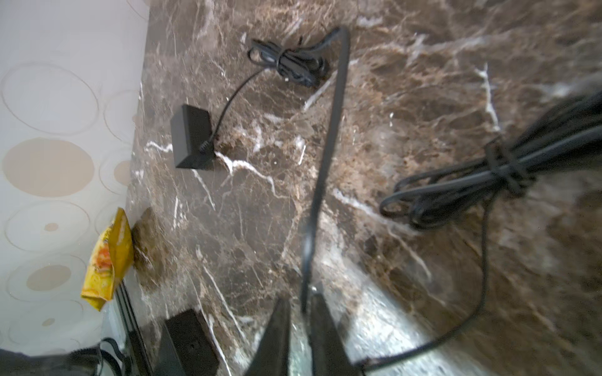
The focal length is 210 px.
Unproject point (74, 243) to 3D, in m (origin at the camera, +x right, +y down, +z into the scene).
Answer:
(-0.470, 0.110, 0.435)

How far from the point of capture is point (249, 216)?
0.173m

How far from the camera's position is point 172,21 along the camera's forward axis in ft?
0.925

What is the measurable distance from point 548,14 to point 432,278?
100 mm

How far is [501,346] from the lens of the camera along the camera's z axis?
7.8 centimetres

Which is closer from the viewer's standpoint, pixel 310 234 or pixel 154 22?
pixel 310 234

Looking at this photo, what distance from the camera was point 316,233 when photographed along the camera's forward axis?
131 mm

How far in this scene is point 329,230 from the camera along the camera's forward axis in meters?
0.126

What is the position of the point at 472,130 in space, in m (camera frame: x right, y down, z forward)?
(0.069, -0.021, 0.085)

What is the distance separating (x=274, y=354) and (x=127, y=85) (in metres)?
0.527

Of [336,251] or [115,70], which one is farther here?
[115,70]

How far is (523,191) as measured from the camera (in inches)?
2.97

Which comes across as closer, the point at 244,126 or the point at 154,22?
the point at 244,126

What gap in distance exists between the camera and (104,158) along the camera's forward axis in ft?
1.382

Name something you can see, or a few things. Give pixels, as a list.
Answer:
- thin black cable [328,146]

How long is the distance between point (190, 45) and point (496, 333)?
336 mm

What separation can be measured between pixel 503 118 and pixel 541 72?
0.055ft

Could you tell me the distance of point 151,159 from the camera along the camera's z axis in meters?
0.326
